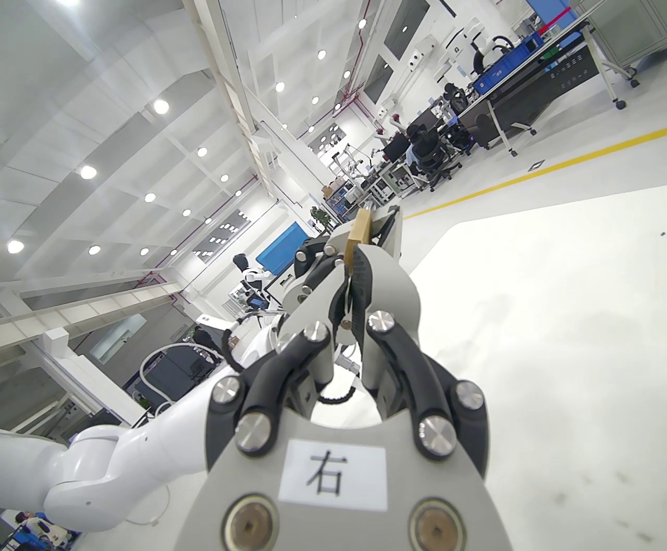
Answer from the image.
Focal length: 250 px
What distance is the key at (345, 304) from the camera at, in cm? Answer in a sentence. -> Relative to the camera, the key at (345, 304) sits at a depth of 11.5 centimeters.
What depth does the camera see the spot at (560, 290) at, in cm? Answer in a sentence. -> In this image, the depth of the spot at (560, 290) is roughly 24.7 centimeters.
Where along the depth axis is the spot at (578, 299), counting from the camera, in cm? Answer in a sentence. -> The camera sees the spot at (578, 299) at a depth of 22.6 centimeters.
